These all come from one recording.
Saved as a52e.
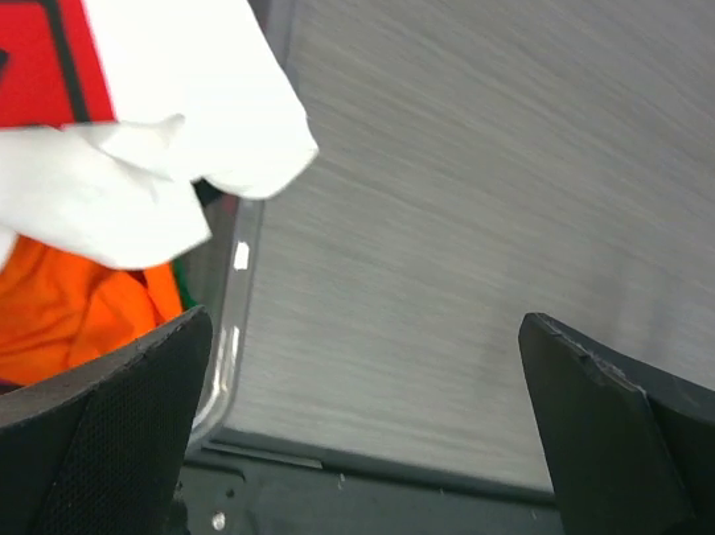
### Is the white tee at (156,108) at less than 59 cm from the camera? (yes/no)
Yes

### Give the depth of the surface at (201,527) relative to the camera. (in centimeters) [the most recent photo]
Approximately 40.2 cm.

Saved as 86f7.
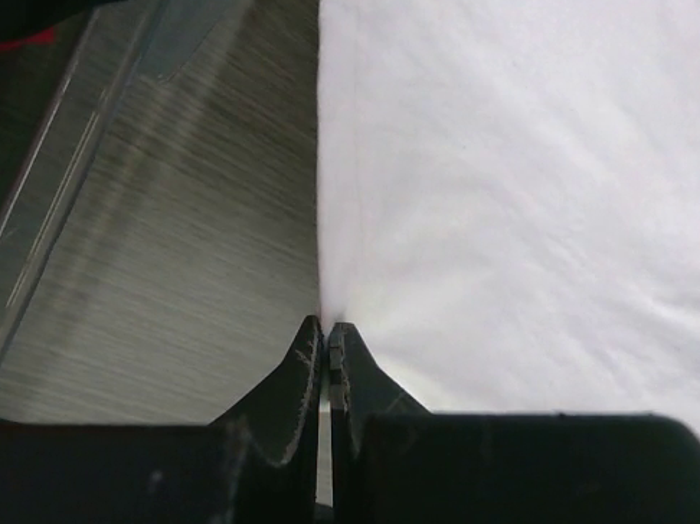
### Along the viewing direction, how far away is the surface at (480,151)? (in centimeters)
It's 27.6 cm away.

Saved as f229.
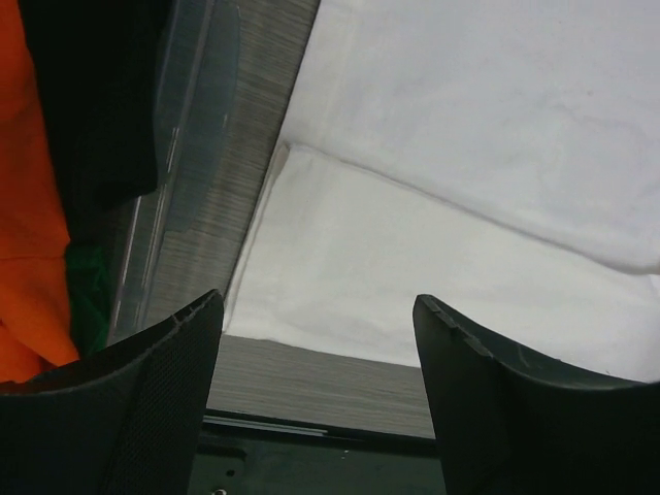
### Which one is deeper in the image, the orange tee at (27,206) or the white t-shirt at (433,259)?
The white t-shirt is deeper.

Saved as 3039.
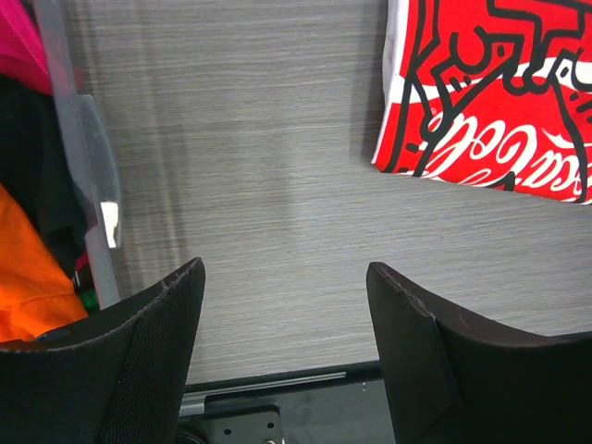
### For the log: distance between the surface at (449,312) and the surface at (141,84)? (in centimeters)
My estimate is 28.7 cm.

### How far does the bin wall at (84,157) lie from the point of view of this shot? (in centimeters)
Roughly 20.7 cm.

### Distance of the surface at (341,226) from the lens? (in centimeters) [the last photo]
32.6 cm or so.

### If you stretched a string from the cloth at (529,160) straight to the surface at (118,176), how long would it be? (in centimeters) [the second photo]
Around 19.3 cm.

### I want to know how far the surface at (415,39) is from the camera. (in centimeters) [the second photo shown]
Approximately 25.5 cm.

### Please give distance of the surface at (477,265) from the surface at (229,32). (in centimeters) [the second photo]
Straight line: 15.8 cm.

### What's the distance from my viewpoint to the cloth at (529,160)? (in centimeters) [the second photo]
Roughly 28.4 cm.

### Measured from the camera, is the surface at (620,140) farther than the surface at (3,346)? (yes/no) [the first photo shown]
Yes

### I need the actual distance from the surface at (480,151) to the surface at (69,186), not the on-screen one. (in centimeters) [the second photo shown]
Around 18.4 cm.

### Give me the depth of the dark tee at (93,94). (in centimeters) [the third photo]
Roughly 15.2 cm.

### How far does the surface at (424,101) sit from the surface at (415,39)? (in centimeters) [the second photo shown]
Roughly 2.7 cm.

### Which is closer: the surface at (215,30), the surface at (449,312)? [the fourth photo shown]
The surface at (449,312) is the nearer one.

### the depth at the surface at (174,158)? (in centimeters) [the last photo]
About 29.9 cm from the camera.

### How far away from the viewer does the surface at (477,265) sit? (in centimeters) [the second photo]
Roughly 28.5 cm from the viewpoint.

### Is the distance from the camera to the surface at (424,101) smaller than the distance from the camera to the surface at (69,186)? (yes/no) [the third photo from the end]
No

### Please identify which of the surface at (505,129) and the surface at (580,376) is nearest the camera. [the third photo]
The surface at (580,376).

